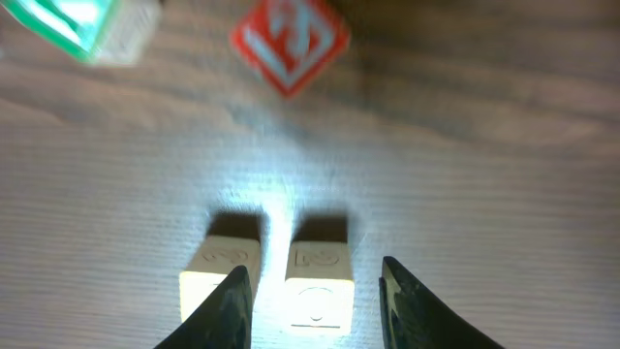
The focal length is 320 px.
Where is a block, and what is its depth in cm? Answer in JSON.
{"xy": [320, 285], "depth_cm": 13.4}
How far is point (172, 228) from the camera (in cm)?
16.0
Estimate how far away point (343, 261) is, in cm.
14.6
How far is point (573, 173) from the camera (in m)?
0.15
